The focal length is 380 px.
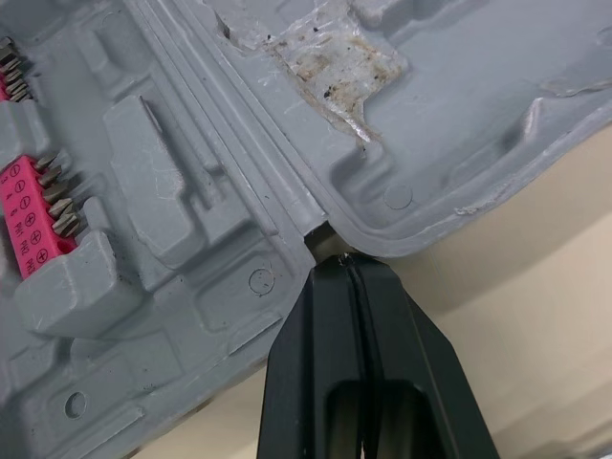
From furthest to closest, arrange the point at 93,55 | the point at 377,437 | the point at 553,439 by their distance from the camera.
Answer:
the point at 93,55
the point at 553,439
the point at 377,437

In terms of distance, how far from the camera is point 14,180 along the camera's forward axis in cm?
13.4

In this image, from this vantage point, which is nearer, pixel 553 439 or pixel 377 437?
pixel 377 437

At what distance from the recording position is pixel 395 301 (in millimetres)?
70

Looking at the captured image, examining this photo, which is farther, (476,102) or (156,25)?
(156,25)

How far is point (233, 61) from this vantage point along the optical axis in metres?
0.117

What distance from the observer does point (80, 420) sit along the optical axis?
112 millimetres

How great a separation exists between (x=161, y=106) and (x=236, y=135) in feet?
0.151

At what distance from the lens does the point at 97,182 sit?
5.29 inches

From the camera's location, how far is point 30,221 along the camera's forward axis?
126 millimetres

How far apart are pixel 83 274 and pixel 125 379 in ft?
0.112

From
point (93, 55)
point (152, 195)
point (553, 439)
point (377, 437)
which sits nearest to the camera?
point (377, 437)

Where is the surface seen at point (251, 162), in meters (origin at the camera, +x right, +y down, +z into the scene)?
(-0.016, -0.018, 0.101)

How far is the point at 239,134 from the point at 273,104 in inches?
0.51

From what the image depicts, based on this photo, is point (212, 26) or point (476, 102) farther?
point (212, 26)

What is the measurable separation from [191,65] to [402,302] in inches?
3.97

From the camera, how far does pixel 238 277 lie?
11.0 centimetres

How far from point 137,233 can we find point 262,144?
0.176ft

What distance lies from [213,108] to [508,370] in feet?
0.364

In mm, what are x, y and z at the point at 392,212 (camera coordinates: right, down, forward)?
(22, -5, 98)

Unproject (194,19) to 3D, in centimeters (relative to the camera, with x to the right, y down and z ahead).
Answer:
(-4.0, -7.3, 12.9)

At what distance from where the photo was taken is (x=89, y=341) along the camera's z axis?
4.73 inches

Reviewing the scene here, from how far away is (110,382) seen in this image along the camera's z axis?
0.114m
